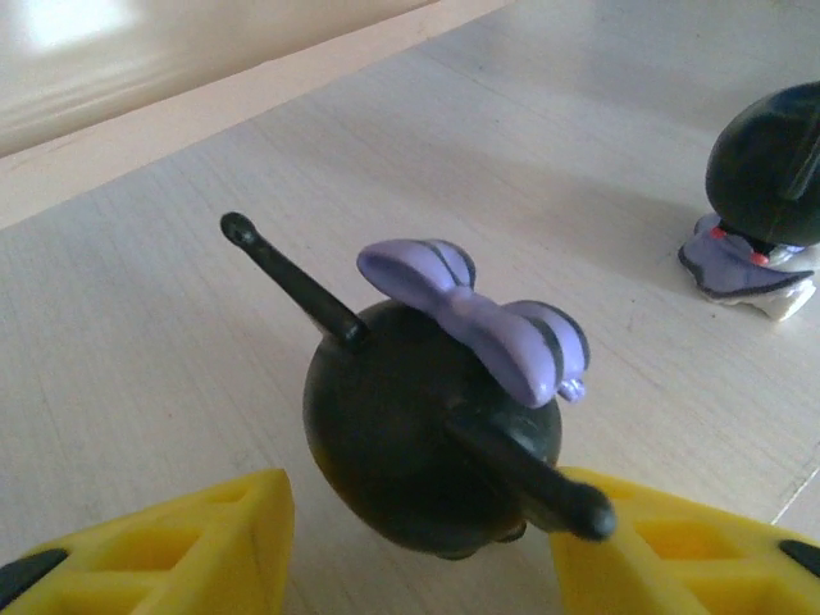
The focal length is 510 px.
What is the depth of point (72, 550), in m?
0.06
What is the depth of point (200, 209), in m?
0.16
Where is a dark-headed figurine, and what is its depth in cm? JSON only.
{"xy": [433, 385], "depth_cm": 6.0}
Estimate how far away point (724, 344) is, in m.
0.12
